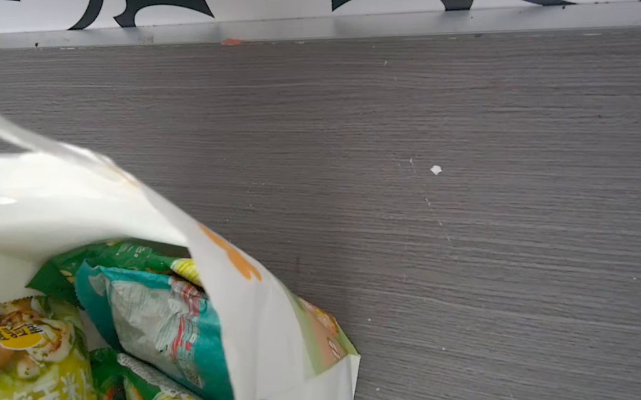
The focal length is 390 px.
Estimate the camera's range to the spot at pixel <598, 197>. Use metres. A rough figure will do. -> It's roughly 0.31 metres from the lens.
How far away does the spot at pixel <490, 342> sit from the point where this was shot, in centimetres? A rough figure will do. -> 30 centimetres.
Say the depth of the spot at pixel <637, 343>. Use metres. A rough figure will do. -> The spot at pixel <637, 343> sits about 0.29 metres away.
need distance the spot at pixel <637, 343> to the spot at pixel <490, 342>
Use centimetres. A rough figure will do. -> It comes to 9 centimetres.
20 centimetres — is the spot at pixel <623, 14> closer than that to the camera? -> Nope
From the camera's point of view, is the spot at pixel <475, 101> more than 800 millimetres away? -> Nope
